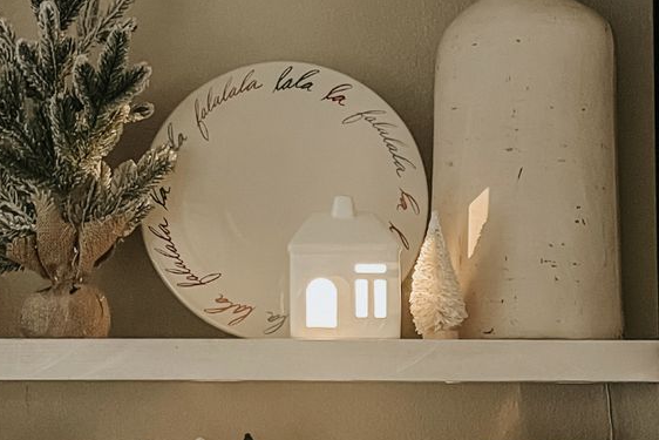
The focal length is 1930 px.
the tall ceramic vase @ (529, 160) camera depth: 1.7 m
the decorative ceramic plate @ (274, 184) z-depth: 1.8 m
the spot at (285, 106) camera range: 1.8 m
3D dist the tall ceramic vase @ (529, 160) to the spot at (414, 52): 0.2 m
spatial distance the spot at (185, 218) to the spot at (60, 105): 0.2 m
